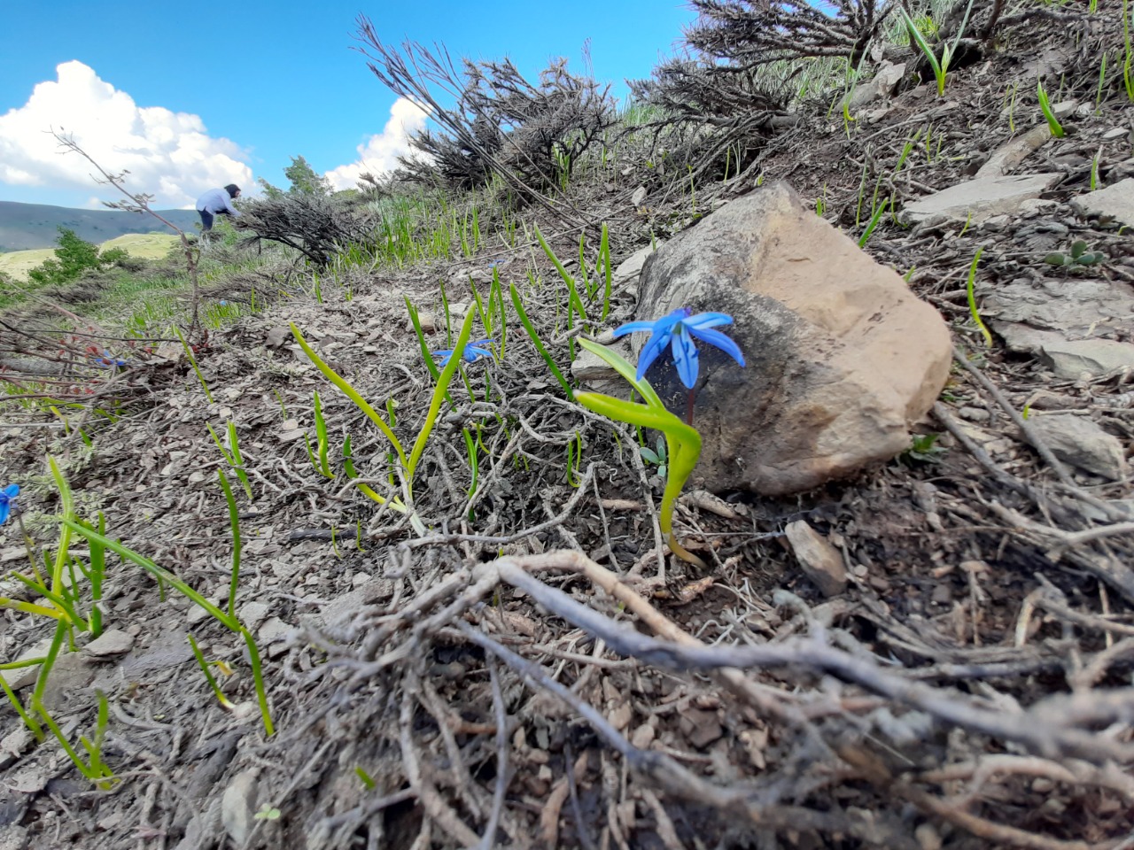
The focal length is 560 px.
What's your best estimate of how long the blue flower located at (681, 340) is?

approximately 3.9 cm

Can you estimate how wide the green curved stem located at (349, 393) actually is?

approximately 0.4 cm

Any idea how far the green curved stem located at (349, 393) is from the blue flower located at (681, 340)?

approximately 13.8 cm

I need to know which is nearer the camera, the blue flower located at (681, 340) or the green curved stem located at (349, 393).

the blue flower

